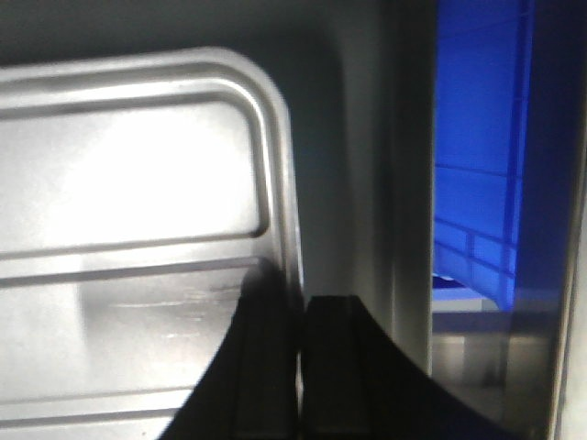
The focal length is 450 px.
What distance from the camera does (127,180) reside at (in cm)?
11.9

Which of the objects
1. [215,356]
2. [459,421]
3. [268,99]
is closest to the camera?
[459,421]

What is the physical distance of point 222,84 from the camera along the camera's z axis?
111mm

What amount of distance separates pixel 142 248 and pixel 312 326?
5.5cm

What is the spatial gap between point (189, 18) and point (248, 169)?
49 mm

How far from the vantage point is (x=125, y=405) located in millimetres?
136

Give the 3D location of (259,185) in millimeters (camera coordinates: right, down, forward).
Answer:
(-9, -5, 120)

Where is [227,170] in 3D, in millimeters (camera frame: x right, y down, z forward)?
(-17, -9, 119)

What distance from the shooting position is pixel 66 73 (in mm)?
107

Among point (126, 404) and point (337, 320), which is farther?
point (126, 404)

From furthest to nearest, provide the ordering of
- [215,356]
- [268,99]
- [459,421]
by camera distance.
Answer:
[268,99]
[215,356]
[459,421]

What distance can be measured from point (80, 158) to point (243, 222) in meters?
0.045

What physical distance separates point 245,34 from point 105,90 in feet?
0.145

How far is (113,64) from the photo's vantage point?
0.354 feet

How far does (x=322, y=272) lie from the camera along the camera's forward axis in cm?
15.6

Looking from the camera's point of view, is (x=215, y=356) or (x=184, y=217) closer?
(x=215, y=356)

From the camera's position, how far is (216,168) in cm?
11.9

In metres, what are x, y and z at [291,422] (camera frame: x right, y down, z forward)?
(0.000, 0.034, 0.070)

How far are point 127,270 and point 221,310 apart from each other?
0.028m

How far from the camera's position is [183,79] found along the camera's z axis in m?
0.111

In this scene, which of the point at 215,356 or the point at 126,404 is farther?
the point at 126,404

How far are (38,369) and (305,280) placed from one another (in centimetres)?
8.5

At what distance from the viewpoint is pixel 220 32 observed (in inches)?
5.21
